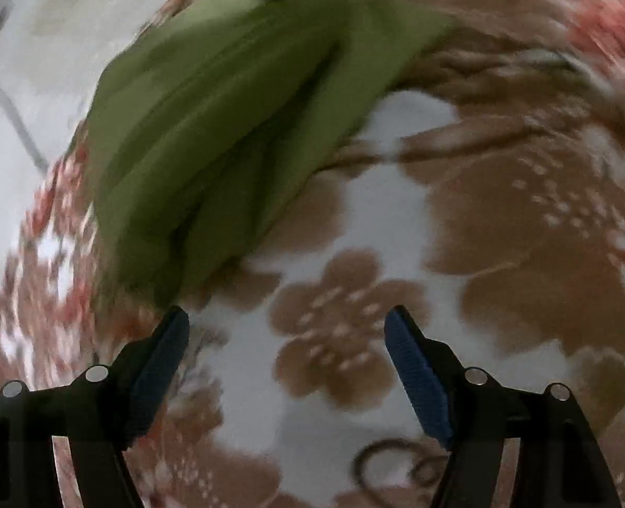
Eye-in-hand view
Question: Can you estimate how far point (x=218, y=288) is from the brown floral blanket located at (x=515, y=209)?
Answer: ~194 millimeters

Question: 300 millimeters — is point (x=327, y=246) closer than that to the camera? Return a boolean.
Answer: true

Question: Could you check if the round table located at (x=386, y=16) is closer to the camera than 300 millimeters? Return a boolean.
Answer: I can't find the round table in this picture.

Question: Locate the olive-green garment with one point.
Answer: (x=227, y=114)

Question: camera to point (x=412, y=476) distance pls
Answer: ~117 millimeters

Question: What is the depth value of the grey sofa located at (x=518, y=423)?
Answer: This image doesn't seem to have a grey sofa in it.

